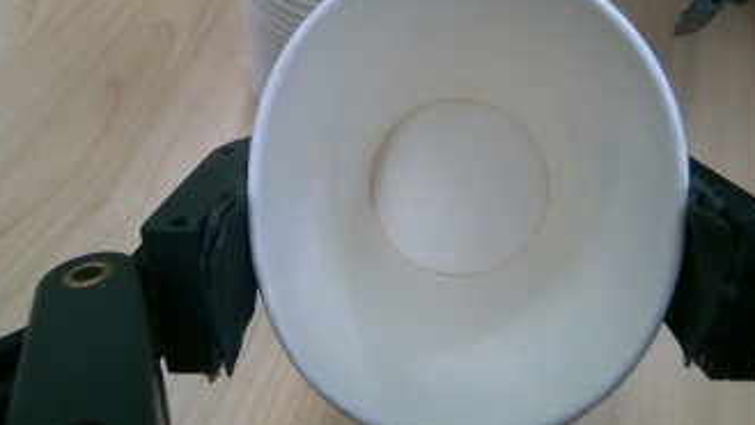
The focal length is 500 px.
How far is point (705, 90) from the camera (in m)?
0.318
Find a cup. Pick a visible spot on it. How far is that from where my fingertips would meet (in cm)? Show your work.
Where the fingertips would meet: pixel (434, 169), depth: about 11.2 cm
Cup: pixel (466, 196), depth: about 11.9 cm
Ahead = object depth - fingertip depth = 11.9 - 11.2 = 0.7 cm
Right of the fingertips: about 0.8 cm
Down from the fingertips: about 0.6 cm
Straight-line distance = sqrt(ahead^2 + right^2 + down^2) = sqrt(0.7^2 + 0.8^2 + 0.6^2) = 1.2 cm
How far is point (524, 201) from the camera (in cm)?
11.6
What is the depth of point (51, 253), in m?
0.203
